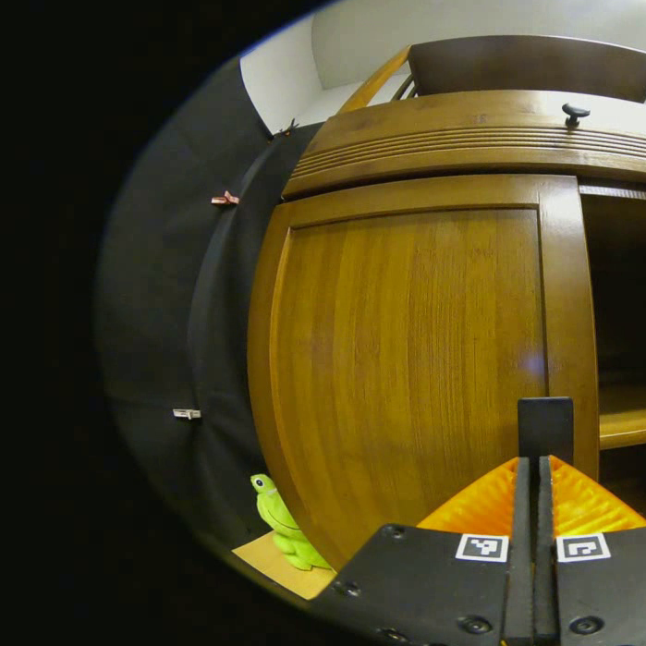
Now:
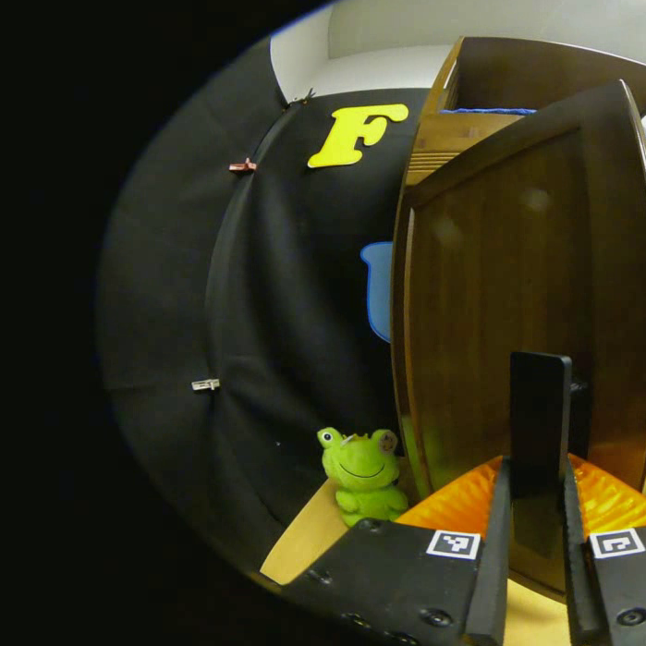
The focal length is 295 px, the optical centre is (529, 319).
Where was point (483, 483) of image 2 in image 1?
on the gripper
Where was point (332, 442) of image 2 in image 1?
[263, 488]
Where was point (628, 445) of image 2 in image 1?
moved
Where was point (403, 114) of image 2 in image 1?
hidden
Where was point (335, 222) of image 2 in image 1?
hidden
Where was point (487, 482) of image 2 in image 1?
on the gripper
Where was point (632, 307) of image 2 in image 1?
moved
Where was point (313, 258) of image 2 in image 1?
hidden
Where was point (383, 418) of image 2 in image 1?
hidden
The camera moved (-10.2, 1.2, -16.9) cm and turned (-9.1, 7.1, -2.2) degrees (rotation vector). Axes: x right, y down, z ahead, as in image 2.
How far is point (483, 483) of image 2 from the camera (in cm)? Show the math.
In image 1: it moves with the camera, so can't triangulate
Estimated depth ≈ 10.4 cm
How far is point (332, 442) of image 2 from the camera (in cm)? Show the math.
In image 1: (263, 488)
Lens distortion: too large to triangulate
Estimated depth ≈ 37.5 cm
